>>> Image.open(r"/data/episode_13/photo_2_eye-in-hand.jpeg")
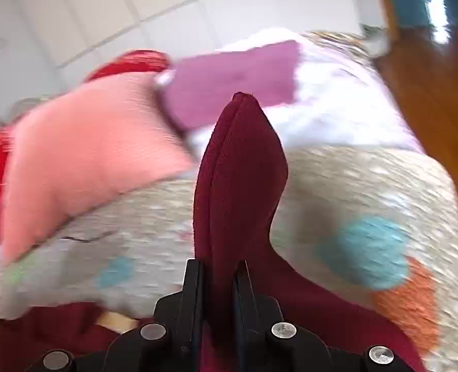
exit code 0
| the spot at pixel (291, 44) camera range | 78.0 cm |
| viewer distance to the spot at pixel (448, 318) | 21.7 cm |
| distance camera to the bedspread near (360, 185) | 34.7 cm |
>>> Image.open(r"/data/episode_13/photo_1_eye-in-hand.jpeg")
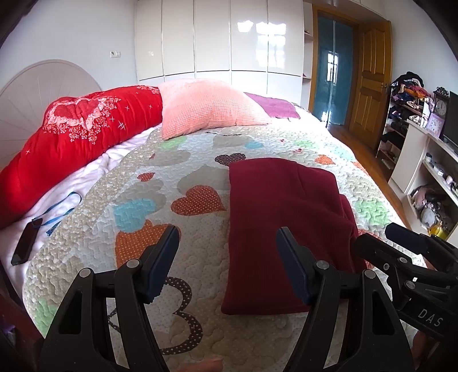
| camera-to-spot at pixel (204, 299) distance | 17.5 cm |
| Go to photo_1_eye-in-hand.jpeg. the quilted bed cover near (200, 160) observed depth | 44.7 cm |
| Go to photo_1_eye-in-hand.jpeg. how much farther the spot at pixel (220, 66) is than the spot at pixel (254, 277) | 152.4 cm |
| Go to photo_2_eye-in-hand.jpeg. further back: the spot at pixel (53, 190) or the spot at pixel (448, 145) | the spot at pixel (448, 145) |
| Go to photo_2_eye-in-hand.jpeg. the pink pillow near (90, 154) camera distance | 47.6 cm |
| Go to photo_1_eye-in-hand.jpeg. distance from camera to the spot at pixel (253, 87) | 180.7 cm |
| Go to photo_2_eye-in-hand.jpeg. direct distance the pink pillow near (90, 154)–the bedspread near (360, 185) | 40.4 cm |
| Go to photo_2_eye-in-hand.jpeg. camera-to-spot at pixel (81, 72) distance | 205.4 cm |
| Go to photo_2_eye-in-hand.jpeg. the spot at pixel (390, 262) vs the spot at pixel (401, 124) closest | the spot at pixel (390, 262) |
